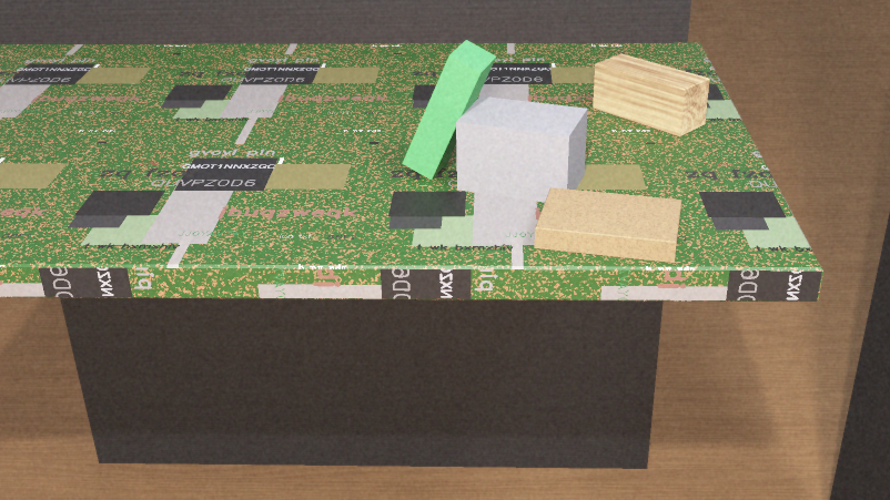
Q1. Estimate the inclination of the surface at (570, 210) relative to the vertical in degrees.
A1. 90°

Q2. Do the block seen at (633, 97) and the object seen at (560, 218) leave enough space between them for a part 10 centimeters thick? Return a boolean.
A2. True

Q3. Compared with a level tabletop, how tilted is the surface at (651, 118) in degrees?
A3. 90°

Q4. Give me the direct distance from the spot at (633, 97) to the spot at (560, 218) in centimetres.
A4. 25 centimeters

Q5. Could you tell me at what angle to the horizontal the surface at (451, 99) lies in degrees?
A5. 90°

